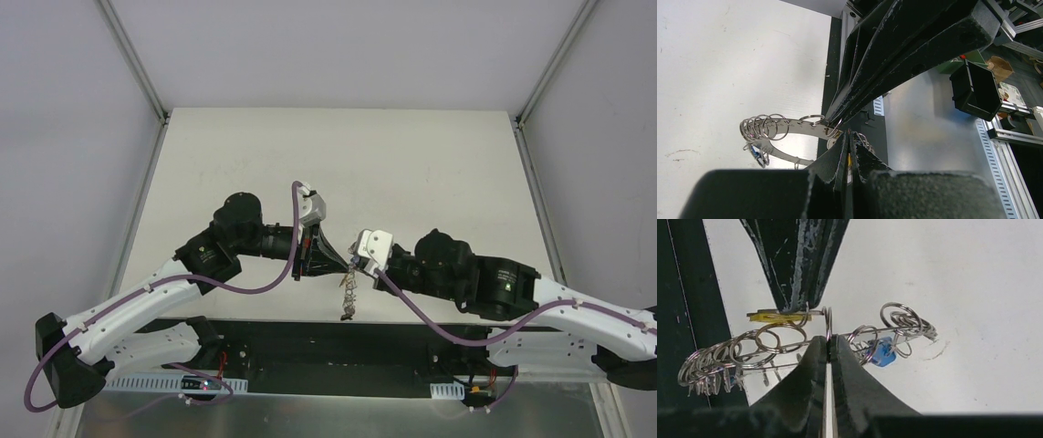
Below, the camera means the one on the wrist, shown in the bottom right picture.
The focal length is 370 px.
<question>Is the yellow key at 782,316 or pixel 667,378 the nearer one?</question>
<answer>the yellow key at 782,316</answer>
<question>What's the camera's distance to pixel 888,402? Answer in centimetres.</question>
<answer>8.3 cm</answer>
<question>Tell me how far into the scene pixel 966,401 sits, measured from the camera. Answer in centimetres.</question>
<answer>45.8 cm</answer>
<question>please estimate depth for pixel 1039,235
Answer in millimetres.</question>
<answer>544 mm</answer>
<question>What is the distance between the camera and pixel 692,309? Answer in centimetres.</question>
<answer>38.6 cm</answer>
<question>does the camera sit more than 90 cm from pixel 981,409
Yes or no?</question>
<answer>no</answer>
